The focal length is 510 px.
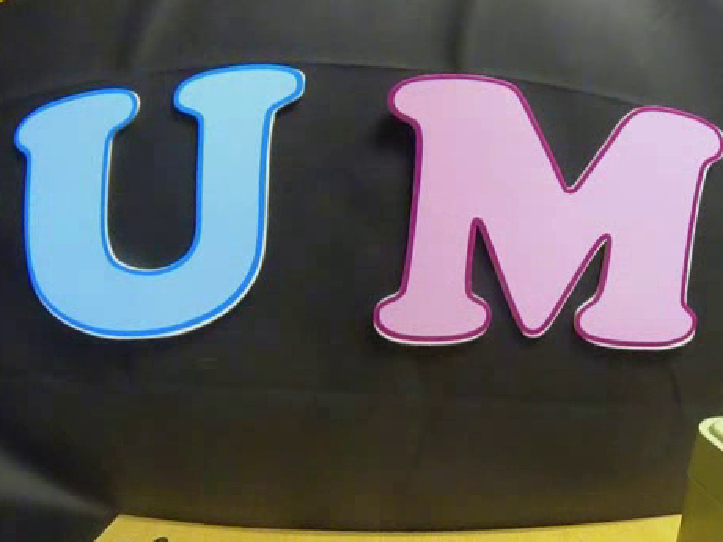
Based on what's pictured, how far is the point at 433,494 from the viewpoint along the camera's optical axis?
539 millimetres

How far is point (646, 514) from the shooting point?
52.1cm

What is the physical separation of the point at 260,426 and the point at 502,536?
35.8 centimetres

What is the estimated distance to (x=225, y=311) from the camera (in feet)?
1.61

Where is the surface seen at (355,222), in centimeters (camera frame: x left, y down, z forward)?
(0.7, -5.3, 47.9)

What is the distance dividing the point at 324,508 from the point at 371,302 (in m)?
0.30

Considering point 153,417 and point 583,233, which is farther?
point 153,417

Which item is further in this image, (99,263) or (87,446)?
(87,446)

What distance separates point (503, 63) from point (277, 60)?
218mm

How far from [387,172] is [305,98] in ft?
0.39

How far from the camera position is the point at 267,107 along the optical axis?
466mm

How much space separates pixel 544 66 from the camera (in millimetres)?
459

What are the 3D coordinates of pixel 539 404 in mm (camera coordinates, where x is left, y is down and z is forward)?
(-193, 162, 503)

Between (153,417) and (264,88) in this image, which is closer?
(264,88)

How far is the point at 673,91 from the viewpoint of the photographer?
456 millimetres

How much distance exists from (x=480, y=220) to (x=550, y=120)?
0.458 ft

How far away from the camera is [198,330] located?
19.53 inches

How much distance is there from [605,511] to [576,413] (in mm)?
189

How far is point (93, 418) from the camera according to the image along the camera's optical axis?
0.53 meters

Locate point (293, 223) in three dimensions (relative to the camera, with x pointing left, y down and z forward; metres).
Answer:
(0.066, -0.053, 0.479)

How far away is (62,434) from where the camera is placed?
53.4 cm
